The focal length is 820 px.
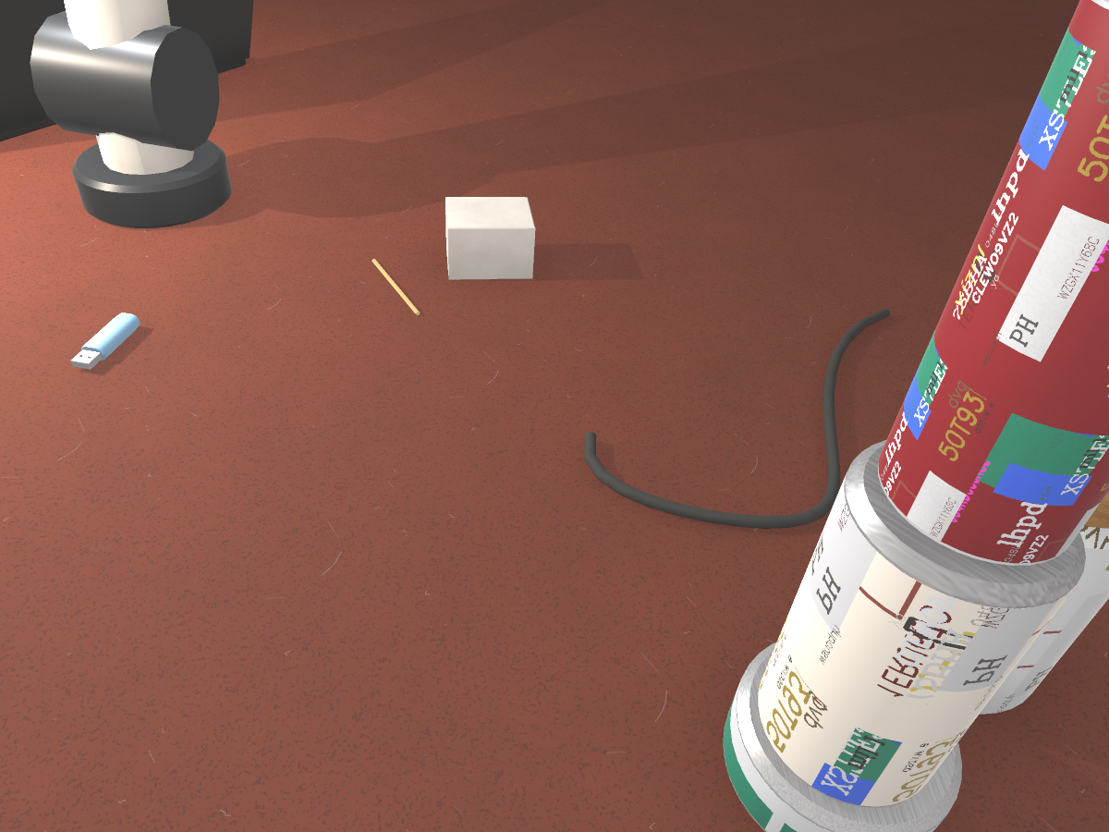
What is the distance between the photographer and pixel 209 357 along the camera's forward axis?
517 mm

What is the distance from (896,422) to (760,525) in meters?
0.213

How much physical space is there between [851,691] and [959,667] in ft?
0.115

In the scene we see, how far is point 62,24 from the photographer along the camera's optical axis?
582 millimetres

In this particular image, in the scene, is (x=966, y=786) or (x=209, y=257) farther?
(x=209, y=257)

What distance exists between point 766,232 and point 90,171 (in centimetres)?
54.1

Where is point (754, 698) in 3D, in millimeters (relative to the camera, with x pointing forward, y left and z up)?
(319, -78, -110)

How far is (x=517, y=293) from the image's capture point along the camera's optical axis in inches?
23.59

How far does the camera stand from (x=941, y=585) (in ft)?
0.705

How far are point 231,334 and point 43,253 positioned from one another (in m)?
0.183

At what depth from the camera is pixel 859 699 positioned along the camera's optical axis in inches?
9.94

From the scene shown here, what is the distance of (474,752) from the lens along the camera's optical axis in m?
0.331

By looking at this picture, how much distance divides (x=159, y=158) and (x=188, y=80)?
62mm

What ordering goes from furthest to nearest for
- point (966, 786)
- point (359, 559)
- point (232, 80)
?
1. point (232, 80)
2. point (359, 559)
3. point (966, 786)

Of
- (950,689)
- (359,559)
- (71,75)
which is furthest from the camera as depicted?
(71,75)

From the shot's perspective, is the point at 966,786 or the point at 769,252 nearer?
the point at 966,786

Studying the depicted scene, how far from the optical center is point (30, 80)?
2.375 ft

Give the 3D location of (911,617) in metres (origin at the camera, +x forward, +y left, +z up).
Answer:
(0.225, -0.098, -0.055)

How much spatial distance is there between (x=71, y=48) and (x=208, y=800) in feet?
1.721

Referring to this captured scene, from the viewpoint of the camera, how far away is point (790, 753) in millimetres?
290

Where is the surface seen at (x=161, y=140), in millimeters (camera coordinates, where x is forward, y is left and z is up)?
(601, 288, 202)

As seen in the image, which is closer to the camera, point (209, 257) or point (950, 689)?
point (950, 689)

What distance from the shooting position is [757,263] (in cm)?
65.8
